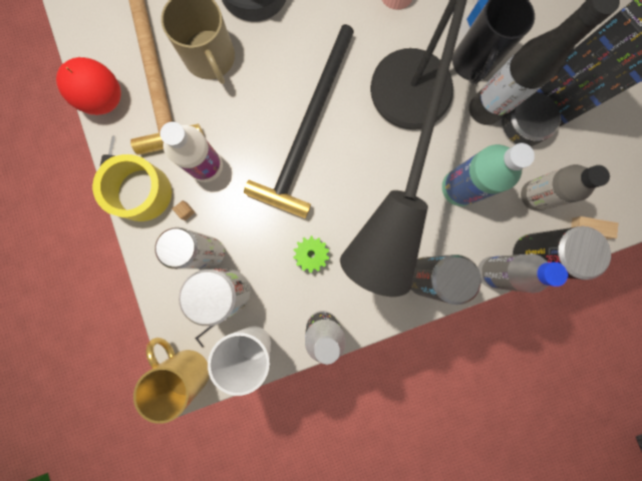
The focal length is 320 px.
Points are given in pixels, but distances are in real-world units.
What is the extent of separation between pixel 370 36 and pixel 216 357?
585 millimetres

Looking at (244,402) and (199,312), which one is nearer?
(199,312)

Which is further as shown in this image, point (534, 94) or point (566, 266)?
point (534, 94)

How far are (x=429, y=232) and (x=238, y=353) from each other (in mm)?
372

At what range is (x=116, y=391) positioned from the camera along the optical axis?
1.116 metres

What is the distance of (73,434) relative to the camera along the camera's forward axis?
43.30 inches

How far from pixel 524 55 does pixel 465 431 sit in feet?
3.953

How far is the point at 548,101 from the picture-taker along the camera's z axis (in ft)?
1.748

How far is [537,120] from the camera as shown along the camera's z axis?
1.736ft

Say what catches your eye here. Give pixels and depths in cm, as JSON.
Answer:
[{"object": "can", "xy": [532, 120], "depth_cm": 52.9}, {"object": "bottle", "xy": [191, 151], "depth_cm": 43.6}, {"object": "gear", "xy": [307, 248], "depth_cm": 51.1}, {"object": "mug", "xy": [197, 30], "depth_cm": 54.9}]

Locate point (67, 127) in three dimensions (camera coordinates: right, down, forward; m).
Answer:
(-0.941, -0.419, 1.185)

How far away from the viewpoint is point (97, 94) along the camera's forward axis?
484 mm

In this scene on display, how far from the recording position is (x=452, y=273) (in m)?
0.416

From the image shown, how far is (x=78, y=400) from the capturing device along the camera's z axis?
1.109 metres

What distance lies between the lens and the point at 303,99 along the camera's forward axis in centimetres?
55.5

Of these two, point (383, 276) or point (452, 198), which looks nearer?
point (383, 276)

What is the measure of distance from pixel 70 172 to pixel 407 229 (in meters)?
1.348

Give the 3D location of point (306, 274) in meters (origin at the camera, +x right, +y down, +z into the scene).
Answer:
(-0.024, 0.056, 0.531)
